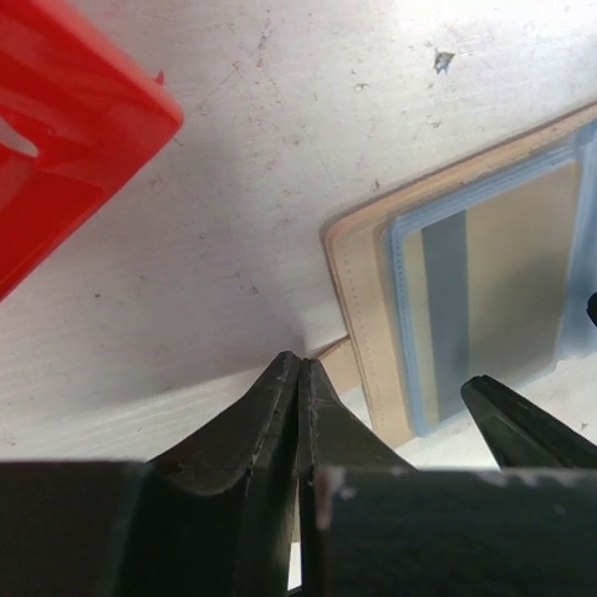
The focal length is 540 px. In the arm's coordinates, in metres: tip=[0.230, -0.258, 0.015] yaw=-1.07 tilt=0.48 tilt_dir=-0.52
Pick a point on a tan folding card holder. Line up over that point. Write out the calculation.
Tan folding card holder: at (362, 355)
Where the gripper would land: (290, 350)
Error right in the picture ≈ 0.022 m
Error up in the picture ≈ -0.009 m
Picture right, in the arm's axes = (cos(yaw), sin(yaw)) = (cos(-1.07), sin(-1.07)) = (0.480, -0.877)
Picture up, in the arm's axes = (-sin(yaw), cos(yaw)) = (0.877, 0.480)
Move = error right × picture right + error up × picture up = 0.022 × (0.480, -0.877) + (-0.009) × (0.877, 0.480) = (0.003, -0.024) m
Goal = tip + move = (0.230, -0.258) + (0.003, -0.024) = (0.233, -0.282) m
Length of the move = √(0.003² + (-0.024)²) = 0.024 m
Lined up before moving (within 0.02 m)? 0.024 ≥ 0.02, so no
